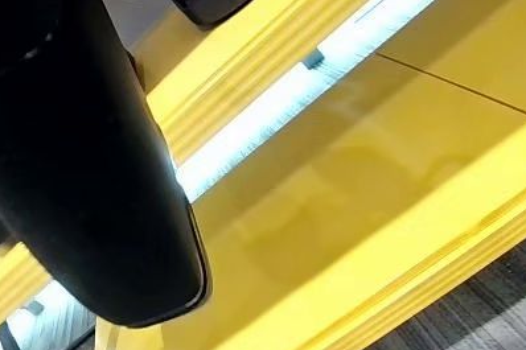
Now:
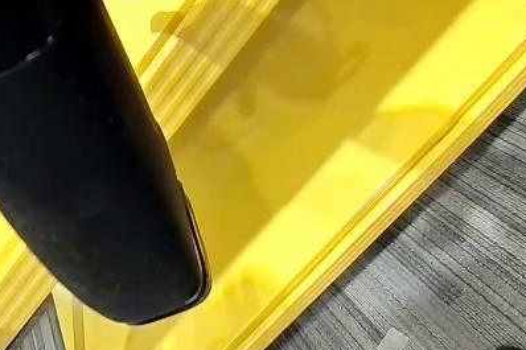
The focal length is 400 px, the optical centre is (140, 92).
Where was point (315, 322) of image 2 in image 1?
out of view
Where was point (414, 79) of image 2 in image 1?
[479, 186]
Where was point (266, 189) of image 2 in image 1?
[321, 262]
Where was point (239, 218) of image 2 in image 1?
[290, 284]
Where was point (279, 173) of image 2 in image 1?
[336, 250]
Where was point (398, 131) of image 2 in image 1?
[455, 229]
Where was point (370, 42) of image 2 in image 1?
[444, 148]
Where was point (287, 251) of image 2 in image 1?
[328, 322]
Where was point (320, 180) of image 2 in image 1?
[373, 262]
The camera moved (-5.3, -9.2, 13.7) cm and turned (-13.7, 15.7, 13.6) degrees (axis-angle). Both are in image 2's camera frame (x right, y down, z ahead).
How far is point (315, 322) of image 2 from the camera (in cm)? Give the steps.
Same point in image 1: out of view, so can't triangulate
Depth ~ 65.7 cm
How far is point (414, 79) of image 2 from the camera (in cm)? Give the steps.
Same point in image 1: (479, 186)
Lens distortion: small
Corrected for the turn = (479, 186) rotated by (13.7, -15.7, -13.6) degrees = (322, 25)
Disparity in x = 322 - 414 = -92 px
Pixels from centre = 322 - 140 = 182 px
Depth = (focal length * move right - pixels from centre * move ahead) / disparity = (400 * (-5.3) - 182 * 13.7) / (-92) = (-2120 - 2493.4) / (-92) = -4613.4 / (-92) = 50.1 cm
